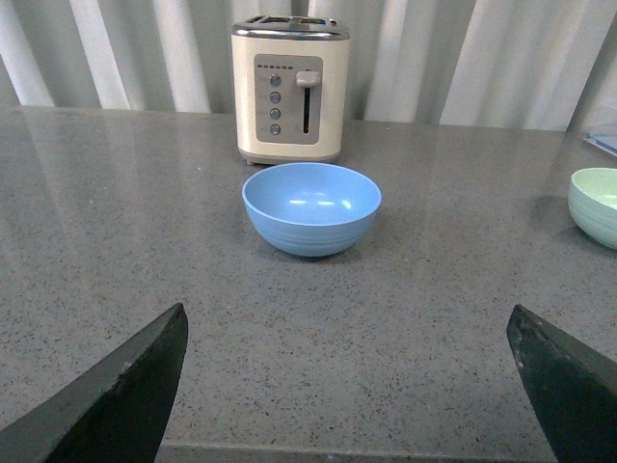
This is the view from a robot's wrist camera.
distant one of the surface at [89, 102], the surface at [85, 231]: the surface at [89, 102]
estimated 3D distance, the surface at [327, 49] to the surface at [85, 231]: 13 inches
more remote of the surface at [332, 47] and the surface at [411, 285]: the surface at [332, 47]
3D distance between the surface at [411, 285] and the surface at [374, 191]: 4 inches
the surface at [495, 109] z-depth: 31 inches
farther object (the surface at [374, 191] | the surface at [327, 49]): the surface at [327, 49]
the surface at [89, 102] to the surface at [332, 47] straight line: 24 inches
